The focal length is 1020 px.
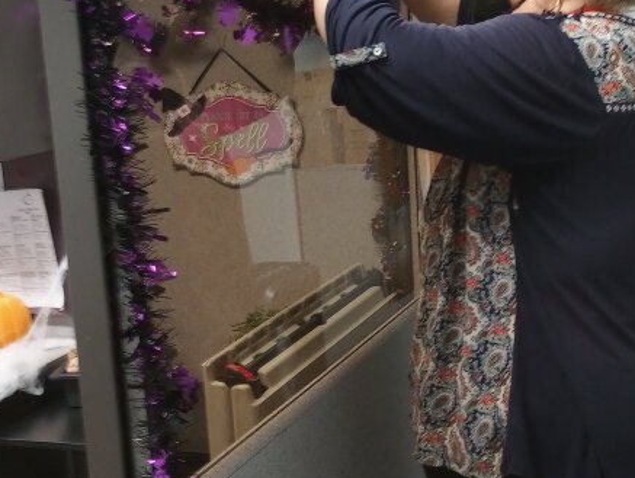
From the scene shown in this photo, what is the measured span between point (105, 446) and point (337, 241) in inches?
25.9

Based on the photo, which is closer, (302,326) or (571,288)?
(571,288)

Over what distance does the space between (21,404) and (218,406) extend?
2.39 ft

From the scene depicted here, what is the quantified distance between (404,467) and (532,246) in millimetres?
690

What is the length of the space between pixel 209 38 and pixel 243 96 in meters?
0.12

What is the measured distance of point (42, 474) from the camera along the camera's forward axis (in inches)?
78.8

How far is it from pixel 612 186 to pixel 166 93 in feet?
1.67

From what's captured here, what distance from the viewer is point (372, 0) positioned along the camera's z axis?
1064 millimetres

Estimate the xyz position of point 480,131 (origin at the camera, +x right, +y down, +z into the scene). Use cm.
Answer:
(17, -11, 106)

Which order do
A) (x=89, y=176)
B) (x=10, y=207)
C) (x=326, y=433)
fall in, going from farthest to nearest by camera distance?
(x=10, y=207), (x=326, y=433), (x=89, y=176)

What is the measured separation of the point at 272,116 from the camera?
4.56ft

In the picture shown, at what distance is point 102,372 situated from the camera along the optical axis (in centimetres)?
102

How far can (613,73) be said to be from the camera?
110cm

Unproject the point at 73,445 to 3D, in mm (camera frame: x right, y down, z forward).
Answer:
(-378, 320, 1617)

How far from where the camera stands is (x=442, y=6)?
57.1 inches

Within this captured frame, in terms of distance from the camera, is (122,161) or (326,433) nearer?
(122,161)

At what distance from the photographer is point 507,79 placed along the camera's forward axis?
1.05 meters

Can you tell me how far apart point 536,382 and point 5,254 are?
1170 millimetres

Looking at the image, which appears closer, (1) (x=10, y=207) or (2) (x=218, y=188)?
(2) (x=218, y=188)

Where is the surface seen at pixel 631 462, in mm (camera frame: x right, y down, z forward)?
(373, 267, 1198)

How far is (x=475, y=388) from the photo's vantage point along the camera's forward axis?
1.25 meters

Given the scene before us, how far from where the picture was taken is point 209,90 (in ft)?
4.01

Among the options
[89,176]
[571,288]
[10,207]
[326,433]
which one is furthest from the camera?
[10,207]
